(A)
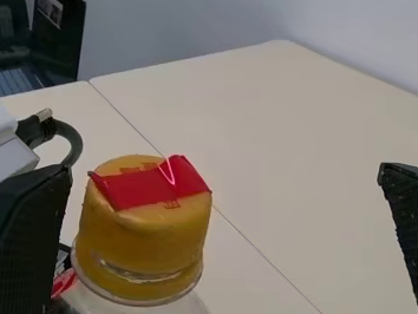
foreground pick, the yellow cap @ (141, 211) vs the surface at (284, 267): The yellow cap @ (141, 211)
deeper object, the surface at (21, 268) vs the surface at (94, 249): The surface at (94, 249)
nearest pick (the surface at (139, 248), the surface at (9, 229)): The surface at (9, 229)
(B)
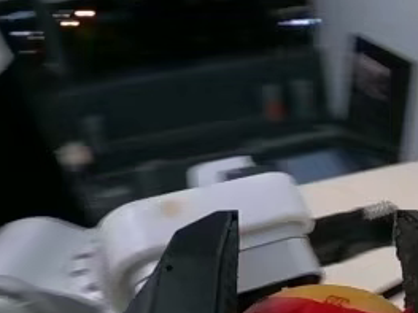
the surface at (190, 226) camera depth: 8.6cm
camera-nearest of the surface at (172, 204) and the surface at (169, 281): The surface at (169, 281)
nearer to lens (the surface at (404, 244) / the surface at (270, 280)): The surface at (404, 244)
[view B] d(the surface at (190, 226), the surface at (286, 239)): 5.9cm
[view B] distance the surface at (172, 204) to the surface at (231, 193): 1.4cm
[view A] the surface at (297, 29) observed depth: 77.3cm
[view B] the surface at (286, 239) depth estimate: 14.1cm
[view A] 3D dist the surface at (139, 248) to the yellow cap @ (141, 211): 0.7cm
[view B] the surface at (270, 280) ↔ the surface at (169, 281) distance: 6.5cm
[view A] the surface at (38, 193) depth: 7.9cm
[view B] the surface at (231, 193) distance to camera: 14.6cm
